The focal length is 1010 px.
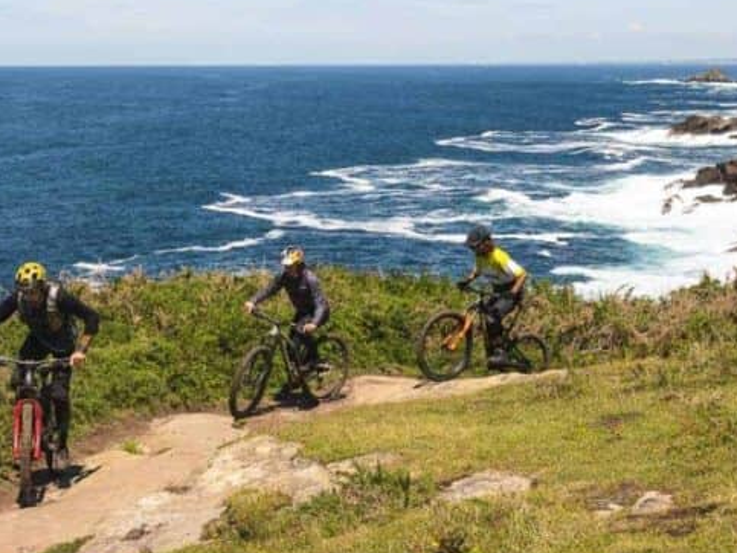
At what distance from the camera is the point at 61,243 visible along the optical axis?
6220 cm

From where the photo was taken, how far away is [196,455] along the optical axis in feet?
50.9

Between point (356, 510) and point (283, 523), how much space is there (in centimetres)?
84

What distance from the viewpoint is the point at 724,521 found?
8.74m

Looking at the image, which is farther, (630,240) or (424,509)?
(630,240)

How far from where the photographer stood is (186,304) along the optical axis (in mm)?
22557

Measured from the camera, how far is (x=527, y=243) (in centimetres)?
5768

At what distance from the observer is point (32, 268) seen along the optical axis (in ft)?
44.3

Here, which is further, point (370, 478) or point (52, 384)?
point (52, 384)

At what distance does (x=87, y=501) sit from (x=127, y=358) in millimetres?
5770

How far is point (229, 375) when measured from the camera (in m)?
20.0

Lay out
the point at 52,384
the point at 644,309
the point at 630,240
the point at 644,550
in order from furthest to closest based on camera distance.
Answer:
1. the point at 630,240
2. the point at 644,309
3. the point at 52,384
4. the point at 644,550

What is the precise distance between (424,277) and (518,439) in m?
12.8

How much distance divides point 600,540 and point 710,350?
9127 millimetres

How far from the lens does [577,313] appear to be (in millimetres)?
22309

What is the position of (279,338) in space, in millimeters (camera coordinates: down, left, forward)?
(1080, 1563, 17698)

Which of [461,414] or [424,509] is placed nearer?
[424,509]

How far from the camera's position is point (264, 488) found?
12991mm

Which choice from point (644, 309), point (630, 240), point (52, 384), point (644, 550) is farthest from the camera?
point (630, 240)

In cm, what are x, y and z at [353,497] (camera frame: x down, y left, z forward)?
(249, 18, 1153)

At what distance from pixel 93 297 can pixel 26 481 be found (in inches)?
369

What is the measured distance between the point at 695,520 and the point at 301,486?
5.19 meters

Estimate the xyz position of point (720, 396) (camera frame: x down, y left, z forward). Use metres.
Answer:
(1.57, -4.64, 13.57)
